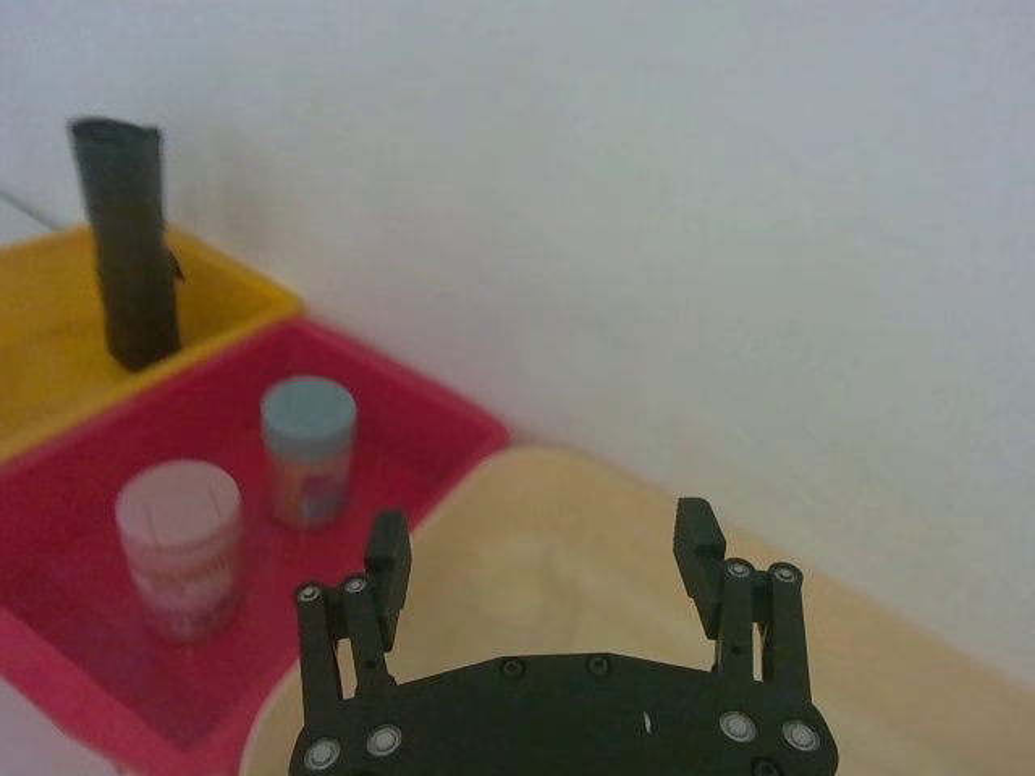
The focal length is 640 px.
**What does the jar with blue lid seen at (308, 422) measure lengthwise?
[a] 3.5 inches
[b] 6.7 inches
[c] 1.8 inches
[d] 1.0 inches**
[a]

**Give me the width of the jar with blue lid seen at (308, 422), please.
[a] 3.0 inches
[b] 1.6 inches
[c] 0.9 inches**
[b]

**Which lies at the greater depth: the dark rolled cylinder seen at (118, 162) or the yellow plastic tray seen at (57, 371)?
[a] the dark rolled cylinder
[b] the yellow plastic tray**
[b]

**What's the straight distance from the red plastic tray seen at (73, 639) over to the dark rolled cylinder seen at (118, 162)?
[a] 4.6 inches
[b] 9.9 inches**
[b]

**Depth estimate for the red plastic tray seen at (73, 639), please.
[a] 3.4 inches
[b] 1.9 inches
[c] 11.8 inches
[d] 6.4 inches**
[c]

